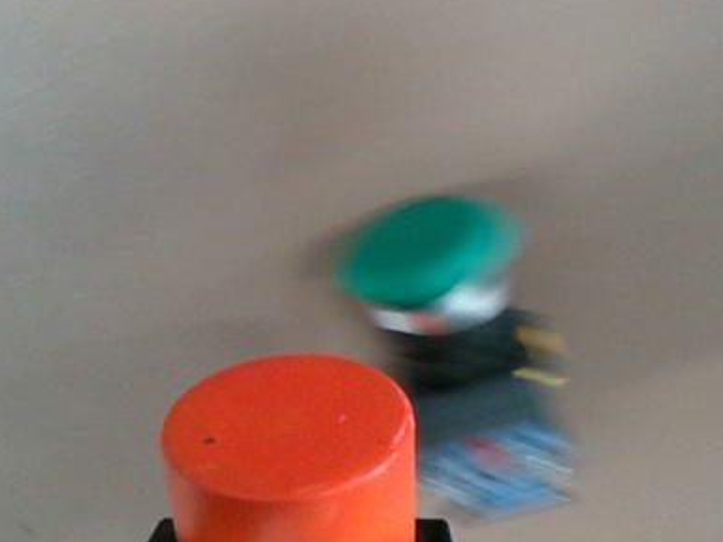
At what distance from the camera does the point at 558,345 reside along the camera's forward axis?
8.06 inches

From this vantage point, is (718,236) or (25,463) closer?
(718,236)

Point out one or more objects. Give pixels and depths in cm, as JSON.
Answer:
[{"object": "orange cylinder", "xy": [287, 529], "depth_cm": 11.4}]

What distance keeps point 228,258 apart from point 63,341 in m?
0.06

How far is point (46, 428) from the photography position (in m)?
0.22

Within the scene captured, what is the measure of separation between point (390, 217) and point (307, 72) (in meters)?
0.04

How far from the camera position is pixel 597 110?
17.4 cm

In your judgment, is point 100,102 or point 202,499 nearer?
point 202,499

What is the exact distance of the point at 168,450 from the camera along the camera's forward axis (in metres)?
0.12

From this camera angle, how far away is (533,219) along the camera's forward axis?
18.8 centimetres

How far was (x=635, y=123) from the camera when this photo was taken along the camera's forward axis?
6.91 inches

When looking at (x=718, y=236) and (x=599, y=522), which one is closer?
(x=718, y=236)

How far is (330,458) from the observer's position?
0.12m

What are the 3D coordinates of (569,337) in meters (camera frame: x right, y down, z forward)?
(0.058, 0.019, 0.203)

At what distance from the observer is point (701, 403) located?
210 mm

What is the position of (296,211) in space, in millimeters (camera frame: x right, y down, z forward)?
(-17, -15, 188)

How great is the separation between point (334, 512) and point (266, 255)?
0.09m
